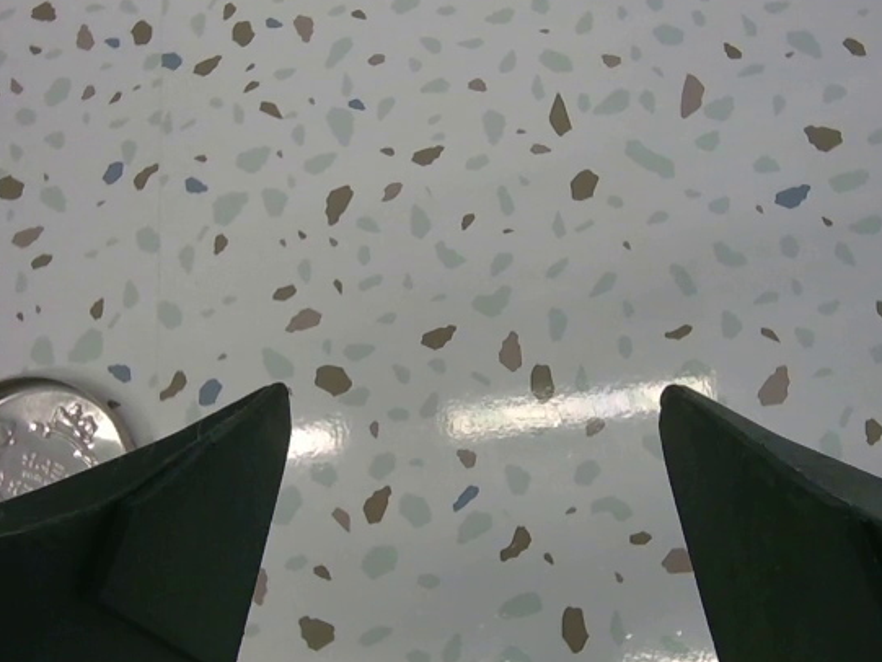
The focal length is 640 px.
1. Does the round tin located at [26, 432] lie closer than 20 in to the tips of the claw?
Yes
